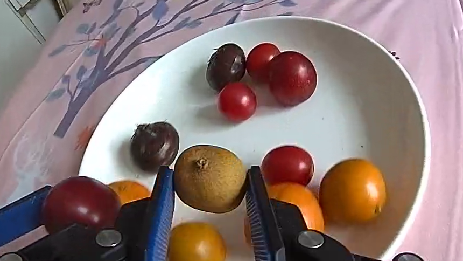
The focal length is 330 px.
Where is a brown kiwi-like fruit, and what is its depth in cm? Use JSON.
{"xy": [210, 178], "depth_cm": 11.6}
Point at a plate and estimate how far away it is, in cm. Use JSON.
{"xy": [386, 70], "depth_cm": 21.0}
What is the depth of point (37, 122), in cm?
41.0
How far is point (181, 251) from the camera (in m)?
0.17
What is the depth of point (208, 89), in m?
0.30
